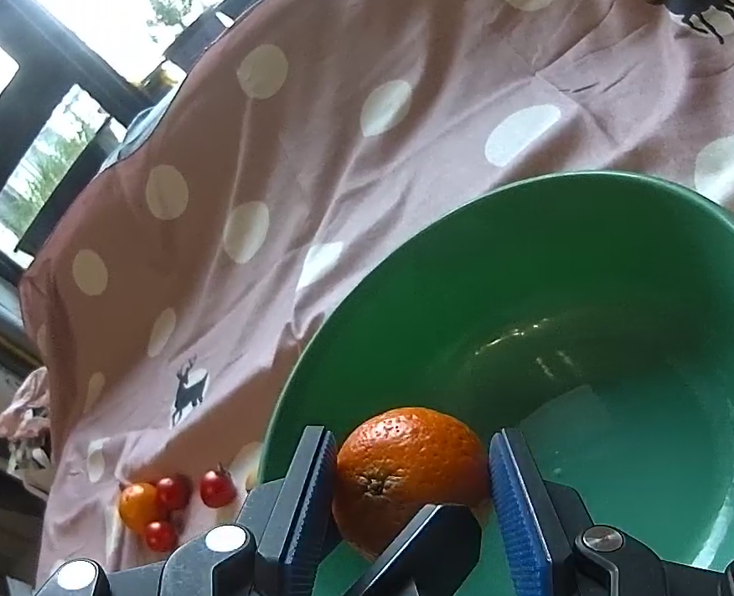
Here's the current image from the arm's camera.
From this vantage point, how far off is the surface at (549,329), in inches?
Maybe 9.0 in.

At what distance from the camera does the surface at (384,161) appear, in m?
Its depth is about 0.466 m.

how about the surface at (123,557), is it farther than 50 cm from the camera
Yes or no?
No

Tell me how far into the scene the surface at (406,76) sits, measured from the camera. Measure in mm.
I'd estimate 483 mm.

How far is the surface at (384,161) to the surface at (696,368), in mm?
About 351 mm, straight-line.

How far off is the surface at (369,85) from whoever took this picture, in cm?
I'd say 50.8 cm.

